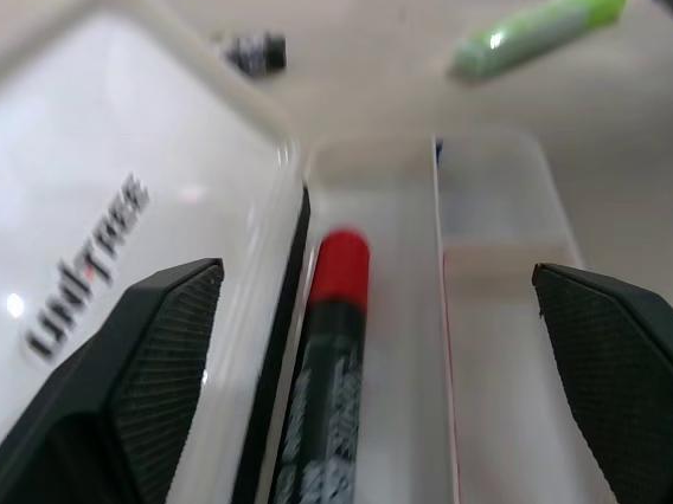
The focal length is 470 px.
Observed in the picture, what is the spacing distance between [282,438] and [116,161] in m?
0.08

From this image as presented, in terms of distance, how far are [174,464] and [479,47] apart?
0.23 metres

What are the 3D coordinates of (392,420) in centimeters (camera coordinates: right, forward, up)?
(1.5, 12.7, -4.6)

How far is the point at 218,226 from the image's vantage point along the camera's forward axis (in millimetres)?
140

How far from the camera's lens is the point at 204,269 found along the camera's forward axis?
0.10 m

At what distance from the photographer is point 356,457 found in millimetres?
115

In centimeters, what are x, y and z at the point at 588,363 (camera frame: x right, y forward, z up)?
(4.3, 7.8, -1.9)

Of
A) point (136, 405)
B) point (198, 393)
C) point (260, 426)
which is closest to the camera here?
point (136, 405)

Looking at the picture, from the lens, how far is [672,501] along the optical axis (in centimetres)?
6.0

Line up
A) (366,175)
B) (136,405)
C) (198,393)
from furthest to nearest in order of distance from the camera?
(366,175), (198,393), (136,405)

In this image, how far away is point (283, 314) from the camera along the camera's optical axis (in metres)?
0.14

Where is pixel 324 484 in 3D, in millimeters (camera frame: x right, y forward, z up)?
(-3, 104, -52)

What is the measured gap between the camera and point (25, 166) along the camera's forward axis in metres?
0.10

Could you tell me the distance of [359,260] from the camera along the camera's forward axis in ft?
0.48

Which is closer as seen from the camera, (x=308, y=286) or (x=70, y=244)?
(x=70, y=244)

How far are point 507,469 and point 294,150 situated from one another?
5.14 inches

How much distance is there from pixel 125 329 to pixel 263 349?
0.07 metres

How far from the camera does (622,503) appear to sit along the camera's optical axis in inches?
2.73

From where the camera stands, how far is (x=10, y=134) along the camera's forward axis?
0.10 metres

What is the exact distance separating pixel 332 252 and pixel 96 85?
0.08 meters

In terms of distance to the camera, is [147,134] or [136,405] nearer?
[136,405]

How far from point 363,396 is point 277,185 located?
0.08 m

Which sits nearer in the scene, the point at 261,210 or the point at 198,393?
the point at 198,393
